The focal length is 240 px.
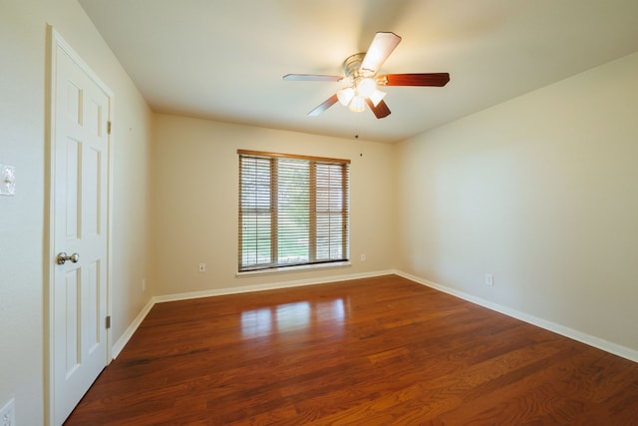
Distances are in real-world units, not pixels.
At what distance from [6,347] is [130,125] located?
6.46ft

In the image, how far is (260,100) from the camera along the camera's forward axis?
2.68 metres

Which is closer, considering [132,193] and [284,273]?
[132,193]

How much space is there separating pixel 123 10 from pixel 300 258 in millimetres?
3242

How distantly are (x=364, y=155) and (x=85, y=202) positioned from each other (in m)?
3.71

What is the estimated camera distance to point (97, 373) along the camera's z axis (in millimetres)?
1671

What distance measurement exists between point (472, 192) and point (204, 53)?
332cm

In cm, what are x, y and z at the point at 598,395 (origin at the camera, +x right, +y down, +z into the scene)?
(181, 118, 155)

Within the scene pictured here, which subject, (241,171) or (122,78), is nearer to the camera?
(122,78)

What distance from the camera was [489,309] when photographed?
9.45ft

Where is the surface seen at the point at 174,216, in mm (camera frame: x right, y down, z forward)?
(-1892, 52, 3129)

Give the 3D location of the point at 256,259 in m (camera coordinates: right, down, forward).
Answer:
(-0.93, 0.70, 3.57)

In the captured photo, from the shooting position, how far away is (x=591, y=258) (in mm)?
2141

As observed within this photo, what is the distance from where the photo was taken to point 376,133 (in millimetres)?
3842

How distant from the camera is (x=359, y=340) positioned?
2.20 meters

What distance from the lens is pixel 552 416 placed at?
1386mm

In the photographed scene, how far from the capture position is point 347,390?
5.20 feet

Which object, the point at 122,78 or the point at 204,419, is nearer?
the point at 204,419

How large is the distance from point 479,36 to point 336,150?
2.48 metres

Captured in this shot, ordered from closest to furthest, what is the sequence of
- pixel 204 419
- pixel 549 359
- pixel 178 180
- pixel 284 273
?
pixel 204 419
pixel 549 359
pixel 178 180
pixel 284 273

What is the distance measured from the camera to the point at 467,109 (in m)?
2.97

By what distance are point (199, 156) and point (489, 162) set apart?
3.73 m

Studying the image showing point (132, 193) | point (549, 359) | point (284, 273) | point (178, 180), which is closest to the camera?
point (549, 359)
